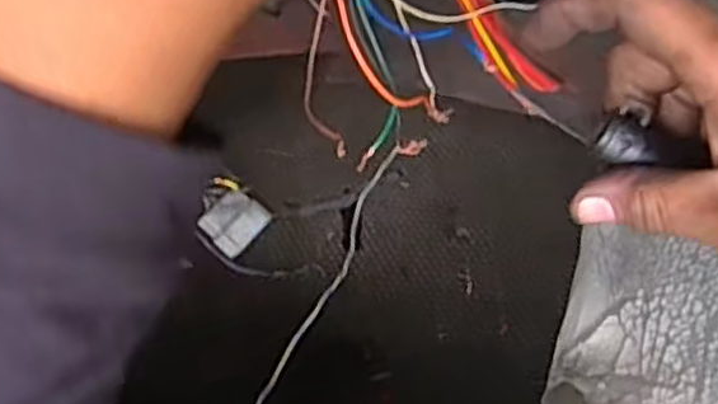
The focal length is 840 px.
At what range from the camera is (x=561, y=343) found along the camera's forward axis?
0.40 m

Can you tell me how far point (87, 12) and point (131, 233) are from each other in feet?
0.11

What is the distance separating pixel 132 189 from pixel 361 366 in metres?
0.56

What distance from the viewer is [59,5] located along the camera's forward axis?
4.99 inches

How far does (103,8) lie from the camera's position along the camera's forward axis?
0.413 feet

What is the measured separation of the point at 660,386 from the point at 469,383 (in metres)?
0.35

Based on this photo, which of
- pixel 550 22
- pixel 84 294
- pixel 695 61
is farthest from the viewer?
pixel 550 22

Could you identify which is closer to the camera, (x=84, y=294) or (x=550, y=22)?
(x=84, y=294)

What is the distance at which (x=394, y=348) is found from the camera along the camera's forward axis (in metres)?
0.69

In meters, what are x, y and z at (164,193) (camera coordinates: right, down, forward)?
(-0.030, -0.001, 0.142)

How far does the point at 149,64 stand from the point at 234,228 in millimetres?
363

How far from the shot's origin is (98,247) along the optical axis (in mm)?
138

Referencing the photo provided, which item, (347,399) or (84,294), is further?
(347,399)

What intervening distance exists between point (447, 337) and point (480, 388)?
52mm

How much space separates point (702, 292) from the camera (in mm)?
336

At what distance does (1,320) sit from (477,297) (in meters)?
0.60

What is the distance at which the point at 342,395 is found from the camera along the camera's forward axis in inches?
26.03

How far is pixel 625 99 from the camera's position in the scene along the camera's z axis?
30.6 centimetres

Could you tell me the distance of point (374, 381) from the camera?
0.67 meters

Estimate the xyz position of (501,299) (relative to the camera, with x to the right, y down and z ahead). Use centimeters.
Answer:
(12.3, 8.4, 71.1)

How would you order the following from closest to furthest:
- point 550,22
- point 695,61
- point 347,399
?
1. point 695,61
2. point 550,22
3. point 347,399

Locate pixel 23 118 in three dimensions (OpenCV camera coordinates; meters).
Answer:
(-0.047, -0.012, 0.129)

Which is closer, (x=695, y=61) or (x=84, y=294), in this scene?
(x=84, y=294)
